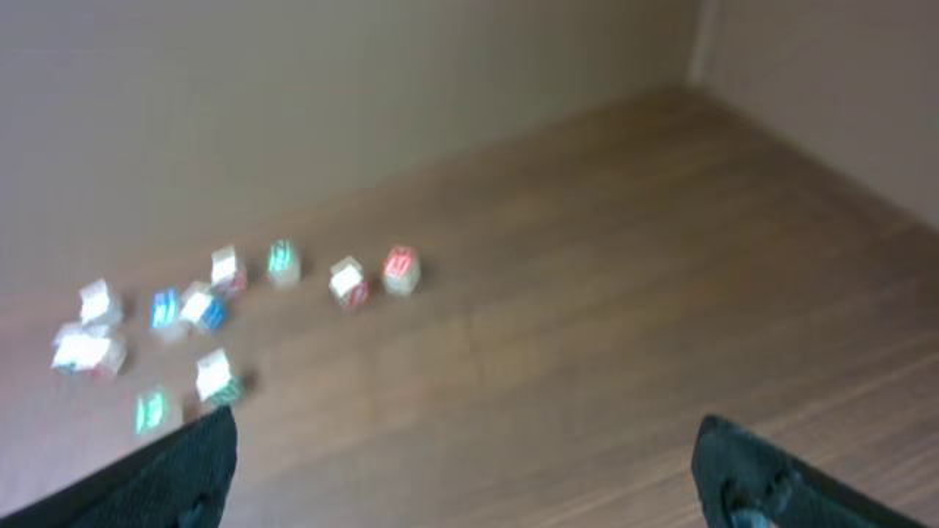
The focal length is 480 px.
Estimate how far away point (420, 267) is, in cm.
56.8
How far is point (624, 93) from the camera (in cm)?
73.4
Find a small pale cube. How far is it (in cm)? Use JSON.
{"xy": [282, 257], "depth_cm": 57.9}
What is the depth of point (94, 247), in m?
0.631
